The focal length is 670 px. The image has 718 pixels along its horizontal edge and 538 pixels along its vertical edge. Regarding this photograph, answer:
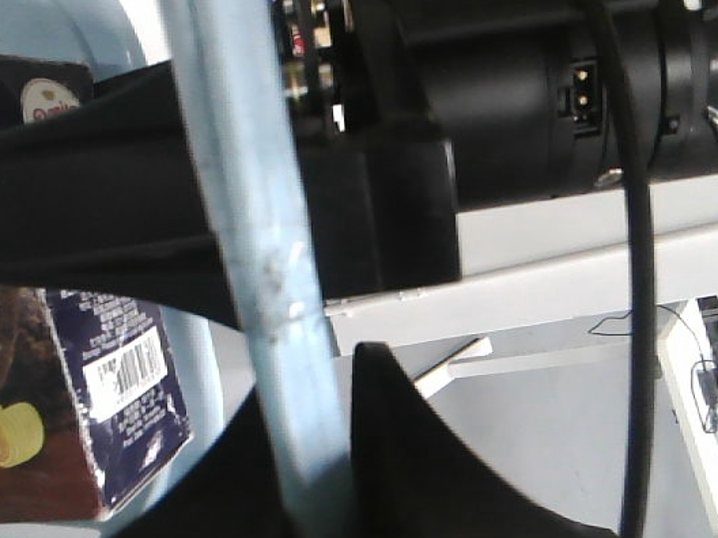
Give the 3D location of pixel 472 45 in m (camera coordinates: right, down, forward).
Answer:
(0.024, -0.047, 0.138)

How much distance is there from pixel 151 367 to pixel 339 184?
0.538 feet

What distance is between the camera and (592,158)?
151 millimetres

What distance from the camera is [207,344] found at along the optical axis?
252 millimetres

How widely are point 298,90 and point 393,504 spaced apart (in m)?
0.09

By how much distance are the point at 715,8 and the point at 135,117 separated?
120 mm

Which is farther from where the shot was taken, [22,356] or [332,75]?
[22,356]

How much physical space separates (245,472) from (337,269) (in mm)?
44

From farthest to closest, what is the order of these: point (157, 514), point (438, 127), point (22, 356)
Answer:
point (22, 356), point (438, 127), point (157, 514)

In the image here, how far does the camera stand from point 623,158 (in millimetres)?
142

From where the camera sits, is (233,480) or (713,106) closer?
(233,480)

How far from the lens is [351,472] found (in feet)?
0.28

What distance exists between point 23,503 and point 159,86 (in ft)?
0.56

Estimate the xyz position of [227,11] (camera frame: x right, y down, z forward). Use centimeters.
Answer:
(-1.6, -3.1, 7.8)

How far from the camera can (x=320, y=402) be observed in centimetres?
8.4

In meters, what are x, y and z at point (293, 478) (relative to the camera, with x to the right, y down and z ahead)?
(-0.008, 0.025, 0.081)

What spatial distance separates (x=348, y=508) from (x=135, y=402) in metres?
0.17

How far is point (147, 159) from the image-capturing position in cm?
12.2

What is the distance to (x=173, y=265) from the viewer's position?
0.412 ft

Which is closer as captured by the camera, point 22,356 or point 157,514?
point 157,514

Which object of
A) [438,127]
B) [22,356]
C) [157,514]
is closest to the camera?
[157,514]

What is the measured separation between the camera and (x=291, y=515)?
80 mm

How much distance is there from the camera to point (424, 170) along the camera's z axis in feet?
0.36
